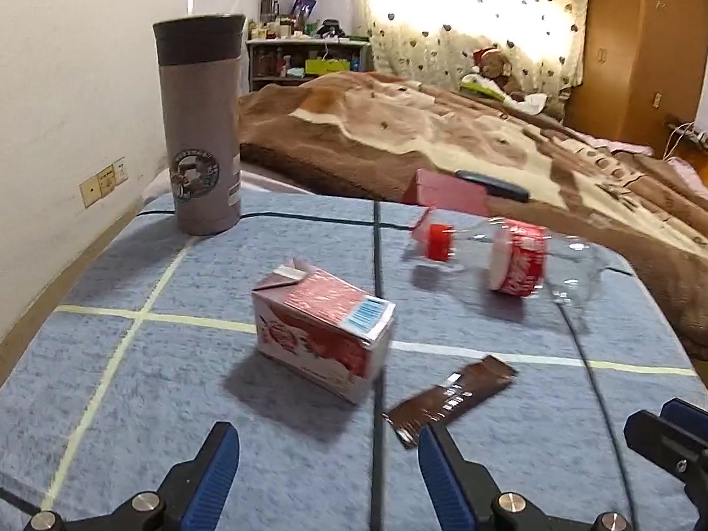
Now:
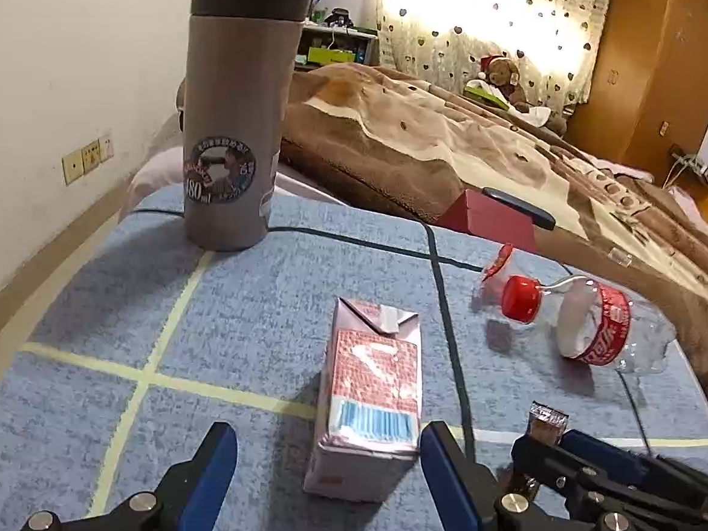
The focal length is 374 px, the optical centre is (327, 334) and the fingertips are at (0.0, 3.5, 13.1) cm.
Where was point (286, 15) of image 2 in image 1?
[227, 55]
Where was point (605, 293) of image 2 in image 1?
[515, 228]
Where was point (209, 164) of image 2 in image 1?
[185, 169]
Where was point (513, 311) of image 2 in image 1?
[431, 253]
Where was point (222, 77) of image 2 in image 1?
[185, 107]
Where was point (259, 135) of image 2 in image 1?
[218, 145]
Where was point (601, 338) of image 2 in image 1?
[517, 266]
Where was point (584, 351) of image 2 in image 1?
[504, 280]
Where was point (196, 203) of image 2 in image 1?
[181, 200]
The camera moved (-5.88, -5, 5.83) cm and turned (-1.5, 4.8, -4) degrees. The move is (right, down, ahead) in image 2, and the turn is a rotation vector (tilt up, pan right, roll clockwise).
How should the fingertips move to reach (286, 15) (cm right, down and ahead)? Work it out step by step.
Match in image 1: (227, 55)
Lens distortion: too large to triangulate
Depth by eye ≈ 14.2 cm
Right of the camera ≈ -2.2 cm
Down from the camera ≈ -16.8 cm
From the fingertips = (right, down, depth) − fingertips = (-2.2, -16.8, 14.2) − (0.0, 3.5, 13.1) = (-2.2, -20.3, 1.1) cm
Is that point where the fingertips would close? no
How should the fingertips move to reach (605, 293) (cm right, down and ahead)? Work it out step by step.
Match in image 1: (515, 228)
Lens distortion: too large to triangulate
Depth by eye ≈ 19.7 cm
Right of the camera ≈ 18.5 cm
Down from the camera ≈ -2.7 cm
From the fingertips = (right, down, depth) − fingertips = (18.5, -2.7, 19.7) − (0.0, 3.5, 13.1) = (18.5, -6.2, 6.6) cm
Is that point where the fingertips would close? no
